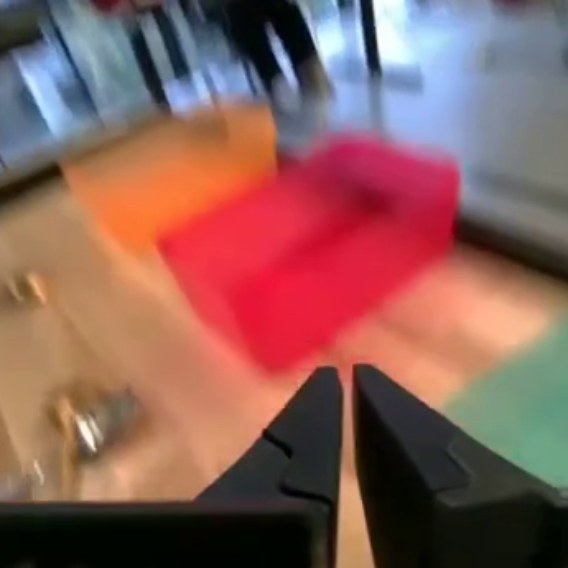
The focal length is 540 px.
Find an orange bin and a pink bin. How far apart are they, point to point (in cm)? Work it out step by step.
Orange bin: at (191, 157), depth ≈ 46.9 cm
Pink bin: at (290, 257), depth ≈ 42.1 cm
Gap across the image ≈ 12.6 cm
Depth gap = 46.9 − 42.1 = 4.8 cm
Straight-line distance = √(gap across the image² + depth gap²) = √(12.6² + 4.8²) = 13.5 cm
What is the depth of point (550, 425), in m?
0.265
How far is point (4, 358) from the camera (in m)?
0.406
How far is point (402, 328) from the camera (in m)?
0.339
